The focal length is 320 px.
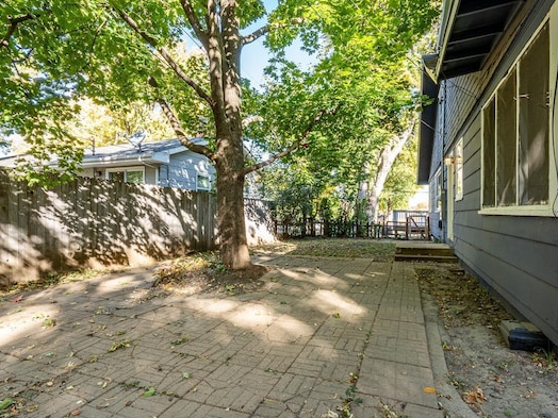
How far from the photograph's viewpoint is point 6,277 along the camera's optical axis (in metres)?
5.32

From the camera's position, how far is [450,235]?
8527mm

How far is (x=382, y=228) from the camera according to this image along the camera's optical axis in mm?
15927

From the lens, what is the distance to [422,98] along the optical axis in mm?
7631

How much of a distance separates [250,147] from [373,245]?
239 inches

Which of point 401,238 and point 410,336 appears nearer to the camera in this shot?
point 410,336

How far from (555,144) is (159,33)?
21.3 ft

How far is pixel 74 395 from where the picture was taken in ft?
7.36

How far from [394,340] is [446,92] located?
8.46 m

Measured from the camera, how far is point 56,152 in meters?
5.88

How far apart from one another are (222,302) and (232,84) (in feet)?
12.5

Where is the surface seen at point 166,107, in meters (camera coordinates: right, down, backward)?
(-2.09, -1.89, -6.21)

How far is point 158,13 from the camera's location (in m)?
5.79

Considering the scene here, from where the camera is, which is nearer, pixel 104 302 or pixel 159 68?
pixel 104 302

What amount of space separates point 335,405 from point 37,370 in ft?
7.63

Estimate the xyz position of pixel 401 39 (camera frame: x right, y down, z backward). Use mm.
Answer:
(2557, -3500, -6609)

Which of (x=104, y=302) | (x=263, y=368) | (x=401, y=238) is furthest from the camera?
(x=401, y=238)

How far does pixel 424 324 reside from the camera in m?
3.39

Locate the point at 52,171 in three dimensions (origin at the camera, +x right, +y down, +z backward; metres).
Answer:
(-3.79, -0.62, -5.64)

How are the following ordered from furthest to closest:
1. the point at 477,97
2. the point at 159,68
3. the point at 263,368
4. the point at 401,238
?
the point at 401,238 > the point at 159,68 > the point at 477,97 > the point at 263,368

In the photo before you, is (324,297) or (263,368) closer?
(263,368)

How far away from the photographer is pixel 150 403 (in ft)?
6.90

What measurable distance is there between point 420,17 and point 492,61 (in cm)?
258
